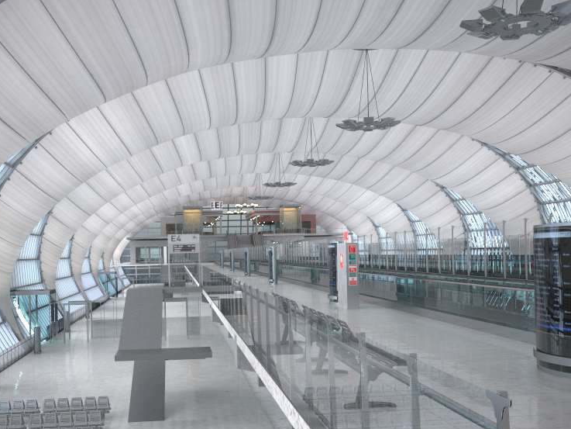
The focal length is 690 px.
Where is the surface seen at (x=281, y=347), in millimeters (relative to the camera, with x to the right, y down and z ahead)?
(-45, 1530, 7876)

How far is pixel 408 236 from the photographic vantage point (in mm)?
22252

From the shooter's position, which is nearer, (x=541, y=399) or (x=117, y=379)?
(x=541, y=399)

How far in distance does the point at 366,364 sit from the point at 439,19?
30.4 metres

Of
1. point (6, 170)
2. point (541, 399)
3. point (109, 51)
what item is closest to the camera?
point (541, 399)

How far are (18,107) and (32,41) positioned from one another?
344cm

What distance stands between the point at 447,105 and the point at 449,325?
37934mm

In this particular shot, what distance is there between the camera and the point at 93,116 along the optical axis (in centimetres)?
4333

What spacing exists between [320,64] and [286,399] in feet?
129

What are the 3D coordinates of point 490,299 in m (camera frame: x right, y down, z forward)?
(3.88, 1.60, 13.17)

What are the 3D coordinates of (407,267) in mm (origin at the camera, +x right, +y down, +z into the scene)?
(3927, 1714, 22422)

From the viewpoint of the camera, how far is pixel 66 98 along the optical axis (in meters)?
29.5

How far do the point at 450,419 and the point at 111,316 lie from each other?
5123 cm

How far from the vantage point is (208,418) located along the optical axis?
27.0m

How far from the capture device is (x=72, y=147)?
44.5 metres

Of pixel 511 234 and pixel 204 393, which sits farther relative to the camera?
pixel 204 393

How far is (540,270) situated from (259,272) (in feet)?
130

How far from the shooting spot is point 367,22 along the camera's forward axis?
32.1m

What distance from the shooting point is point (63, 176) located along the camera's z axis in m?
46.3

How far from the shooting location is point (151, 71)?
1233 inches

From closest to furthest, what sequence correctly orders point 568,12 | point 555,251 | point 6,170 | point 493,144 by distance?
point 555,251 < point 568,12 < point 6,170 < point 493,144

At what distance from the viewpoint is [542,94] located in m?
48.1
